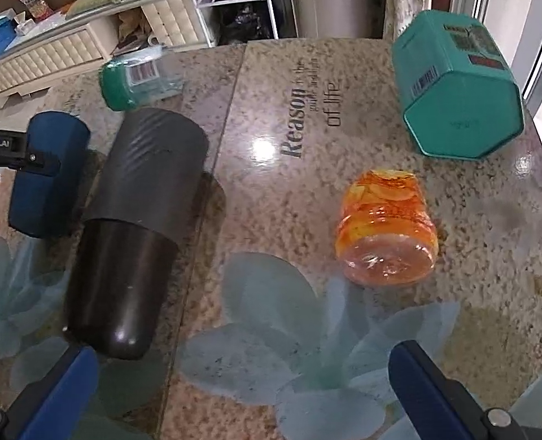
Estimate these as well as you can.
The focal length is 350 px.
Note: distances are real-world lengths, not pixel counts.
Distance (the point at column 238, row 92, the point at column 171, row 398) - 29.7 cm
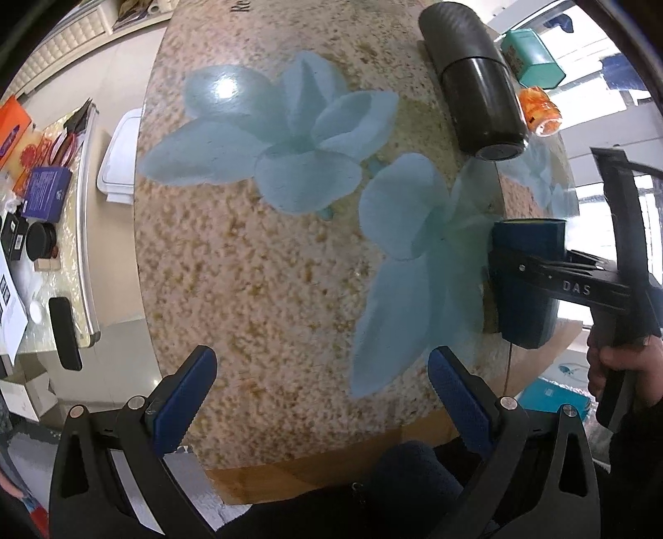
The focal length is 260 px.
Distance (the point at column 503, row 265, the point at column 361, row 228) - 13.3 cm
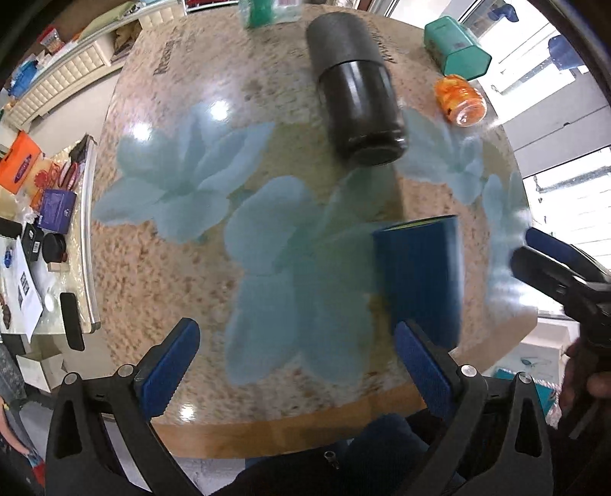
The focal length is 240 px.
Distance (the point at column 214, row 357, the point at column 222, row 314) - 4.1 cm
